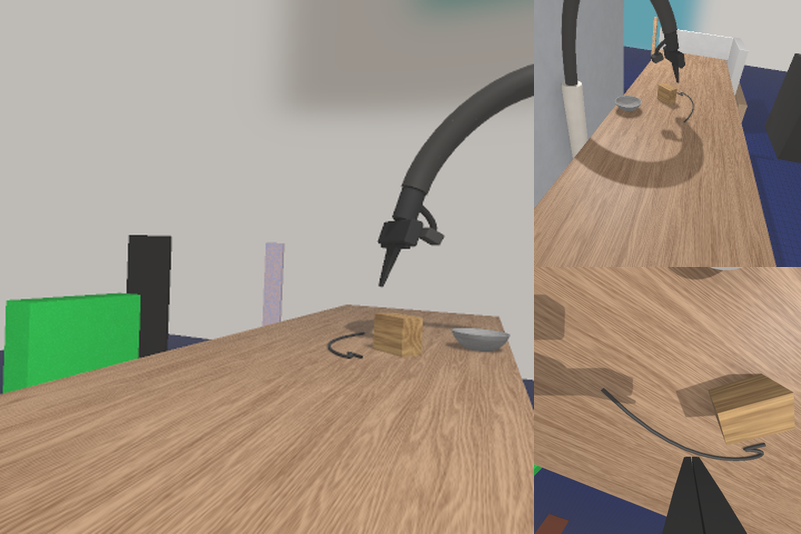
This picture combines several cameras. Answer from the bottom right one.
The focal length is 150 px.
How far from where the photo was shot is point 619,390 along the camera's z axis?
23.7cm

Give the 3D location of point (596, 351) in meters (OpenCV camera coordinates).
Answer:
(-0.098, -0.068, 0.214)

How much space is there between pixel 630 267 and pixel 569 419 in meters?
0.240

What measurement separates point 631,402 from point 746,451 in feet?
0.709

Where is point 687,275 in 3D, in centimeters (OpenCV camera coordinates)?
(2.3, -13.9, 16.7)

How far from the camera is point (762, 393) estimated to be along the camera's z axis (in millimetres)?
162

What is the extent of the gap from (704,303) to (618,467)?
0.317m

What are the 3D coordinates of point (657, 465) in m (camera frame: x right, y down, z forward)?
(-0.019, 0.129, 0.301)

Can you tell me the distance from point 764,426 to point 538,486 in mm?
2638

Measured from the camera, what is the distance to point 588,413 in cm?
26.1

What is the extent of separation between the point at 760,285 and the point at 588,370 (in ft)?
0.802

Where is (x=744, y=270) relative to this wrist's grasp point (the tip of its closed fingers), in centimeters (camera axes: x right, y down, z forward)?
(6.4, -19.2, 3.2)

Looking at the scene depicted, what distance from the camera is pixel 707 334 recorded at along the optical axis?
7.49 inches

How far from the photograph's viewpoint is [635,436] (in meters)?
0.274

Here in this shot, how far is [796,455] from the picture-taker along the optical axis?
0.259m

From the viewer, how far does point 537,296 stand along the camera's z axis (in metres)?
0.193

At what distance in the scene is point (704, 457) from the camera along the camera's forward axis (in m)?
0.281

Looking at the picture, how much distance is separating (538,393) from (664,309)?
0.768 ft

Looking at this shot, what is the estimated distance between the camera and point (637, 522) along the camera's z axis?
6.989 ft
